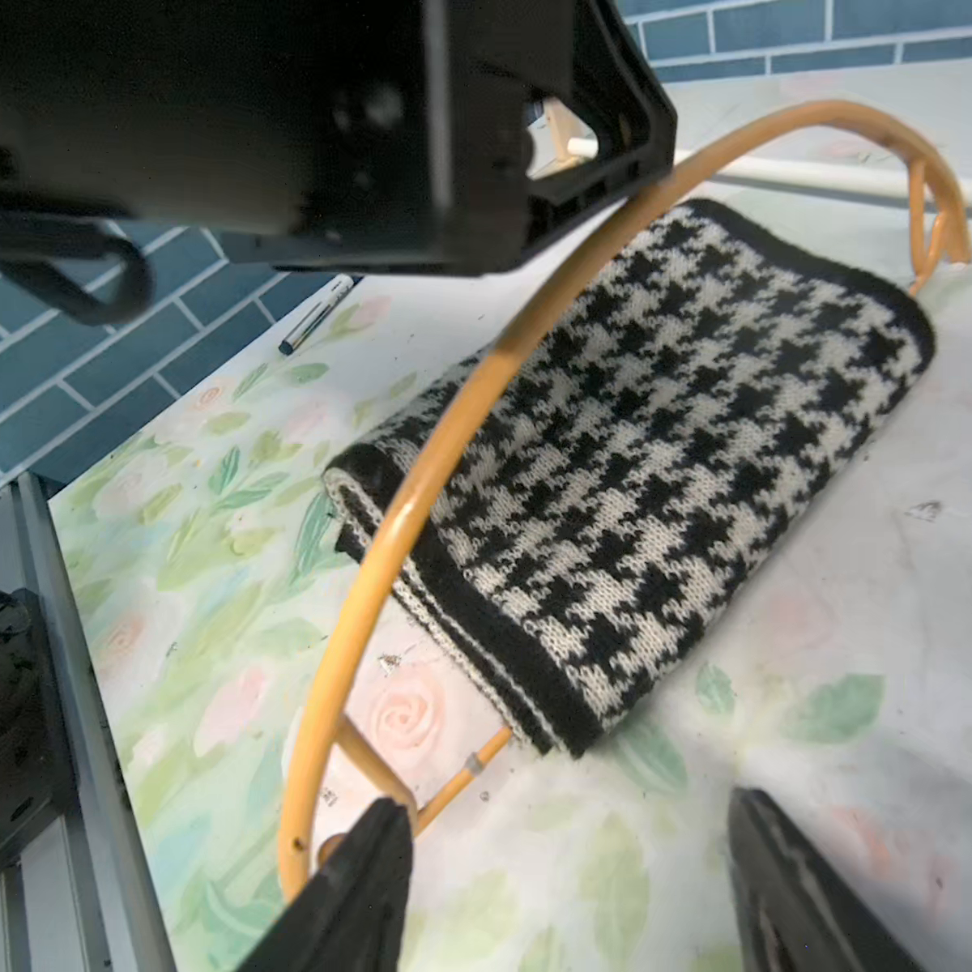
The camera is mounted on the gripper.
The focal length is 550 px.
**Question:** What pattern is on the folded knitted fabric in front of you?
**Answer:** Black and white houndstooth

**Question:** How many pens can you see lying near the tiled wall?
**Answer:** There is one pen.

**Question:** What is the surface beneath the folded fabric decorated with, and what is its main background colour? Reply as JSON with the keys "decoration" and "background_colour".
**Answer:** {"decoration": "flowers and leaves", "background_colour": "white"}

**Question:** The scarf near (654, 471): how do the jaws need to move on all three axes to get there? Roughly is fine.
**Answer:** right 3 centimeters, then up 1 centimeter, then forward 12 centimeters

